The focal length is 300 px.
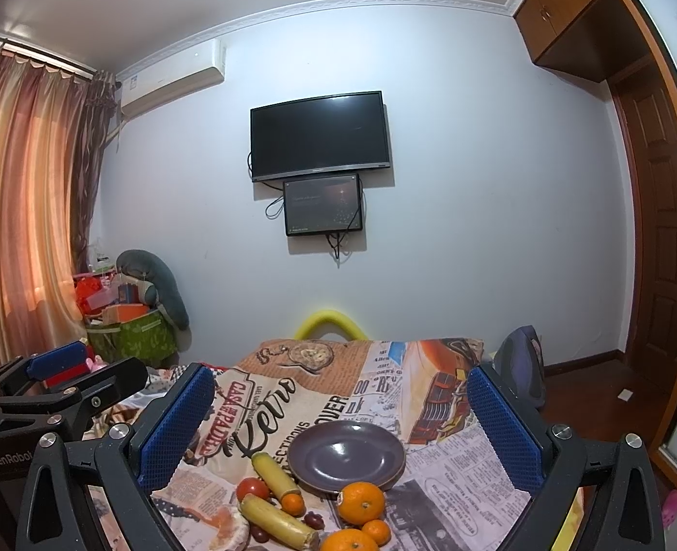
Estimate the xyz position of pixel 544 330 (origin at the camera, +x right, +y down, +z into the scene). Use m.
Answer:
(1.256, 0.323, 1.492)

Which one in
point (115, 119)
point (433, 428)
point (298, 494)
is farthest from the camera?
point (115, 119)

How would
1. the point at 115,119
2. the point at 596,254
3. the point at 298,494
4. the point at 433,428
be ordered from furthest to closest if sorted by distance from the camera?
the point at 115,119
the point at 596,254
the point at 433,428
the point at 298,494

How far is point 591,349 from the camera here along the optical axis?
146.8cm

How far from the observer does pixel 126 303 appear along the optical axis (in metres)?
1.37

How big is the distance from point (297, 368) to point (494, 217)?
130.8 cm

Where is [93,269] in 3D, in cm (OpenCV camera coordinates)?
(-169.9, -5.7, 156.9)

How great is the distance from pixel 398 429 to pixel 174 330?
1.70 meters

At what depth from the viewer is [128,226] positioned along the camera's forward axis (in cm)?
169.2

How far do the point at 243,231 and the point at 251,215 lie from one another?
0.323ft

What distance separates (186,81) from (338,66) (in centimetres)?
96.5

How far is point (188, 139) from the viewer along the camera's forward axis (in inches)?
62.25

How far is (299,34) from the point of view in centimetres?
141.7

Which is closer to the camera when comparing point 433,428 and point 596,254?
point 433,428

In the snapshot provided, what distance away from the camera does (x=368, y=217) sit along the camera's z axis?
60.16 inches

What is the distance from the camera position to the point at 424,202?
1486mm

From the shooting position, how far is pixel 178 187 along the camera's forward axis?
5.323 ft

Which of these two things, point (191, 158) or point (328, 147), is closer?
point (328, 147)

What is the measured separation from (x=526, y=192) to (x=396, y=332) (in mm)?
1100

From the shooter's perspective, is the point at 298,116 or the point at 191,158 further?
the point at 191,158

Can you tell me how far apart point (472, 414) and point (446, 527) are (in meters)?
0.28

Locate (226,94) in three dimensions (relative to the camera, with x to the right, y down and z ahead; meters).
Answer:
(-0.688, -1.120, 1.520)

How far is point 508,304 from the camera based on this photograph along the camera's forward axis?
1.50m
